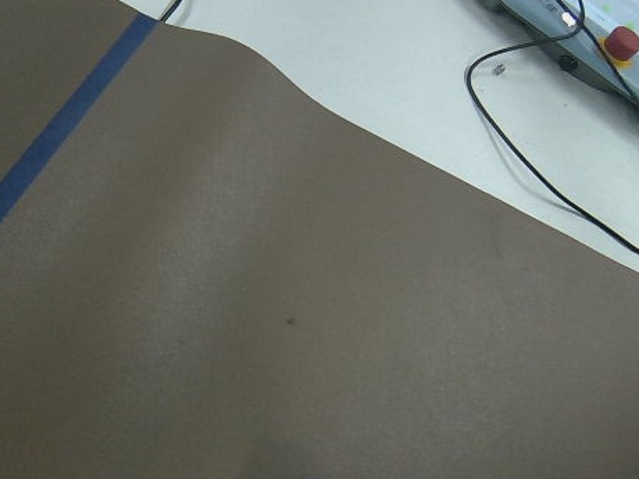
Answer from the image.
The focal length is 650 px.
- camera-to-spot at (320, 60) distance: 495mm
- estimated depth of the spot at (65, 451): 205mm
- true distance the spot at (553, 414) to the spot at (70, 103): 245mm
